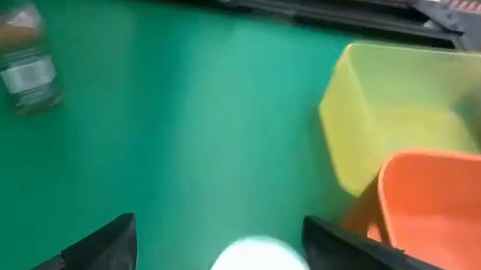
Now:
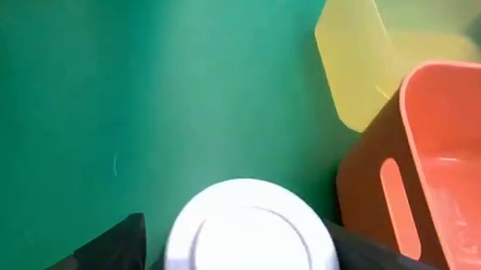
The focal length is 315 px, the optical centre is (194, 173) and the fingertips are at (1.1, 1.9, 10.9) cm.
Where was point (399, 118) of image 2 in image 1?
[377, 194]
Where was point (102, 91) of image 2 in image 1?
[139, 156]
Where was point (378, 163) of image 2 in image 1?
[366, 226]
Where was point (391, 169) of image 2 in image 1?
[374, 231]
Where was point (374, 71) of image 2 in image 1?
[365, 149]
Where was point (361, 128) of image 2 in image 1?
[358, 194]
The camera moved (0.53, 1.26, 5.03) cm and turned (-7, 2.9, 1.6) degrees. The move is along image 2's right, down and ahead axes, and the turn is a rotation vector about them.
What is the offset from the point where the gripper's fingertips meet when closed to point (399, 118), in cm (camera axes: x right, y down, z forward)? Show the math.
Same point in image 1: (377, 194)
Lens distortion: small
Without the rotation = (377, 194) rotated by (7, -2.9, -1.6) degrees = (356, 151)
Shift in x = 356 - 399 = -43 px
Pixels from centre = 356 - 194 = 162 px
Depth = (focal length * move right - pixels from centre * move ahead) / shift = (315 * 0.53 - 162 * 5.03) / (-43) = (166.95 - 814.86) / (-43) = -647.91 / (-43) = 15.1 cm
Right of the camera ≈ 10.0 cm
Down from the camera ≈ -2.7 cm
Offset = (right, down, depth) - fingertips = (10.0, -2.7, 15.1) - (1.1, 1.9, 10.9) = (8.9, -4.6, 4.2) cm
Would the fingertips close on that exact spot? no
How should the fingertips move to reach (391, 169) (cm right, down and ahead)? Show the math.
Same point in image 1: (374, 231)
Lens distortion: small
Without the rotation = (374, 231) rotated by (7, -2.9, -1.6) degrees = (352, 186)
Shift in x = 352 - 391 = -39 px
Pixels from centre = 352 - 194 = 158 px
Depth = (focal length * move right - pixels from centre * move ahead) / shift = (315 * 0.53 - 158 * 5.03) / (-39) = (166.95 - 794.74) / (-39) = -627.79 / (-39) = 16.1 cm
Right of the camera = (x - centre x) * depth / focal length = (391 - 194) * 16.1 / 315 = 10.1 cm
Down from the camera = (y - centre y) * depth / focal length = (169 - 173) * 16.1 / 315 = -0.2 cm
Offset = (right, down, depth) - fingertips = (10.1, -0.2, 16.1) - (1.1, 1.9, 10.9) = (9.0, -2.1, 5.2) cm
Would the fingertips close on that exact spot? no
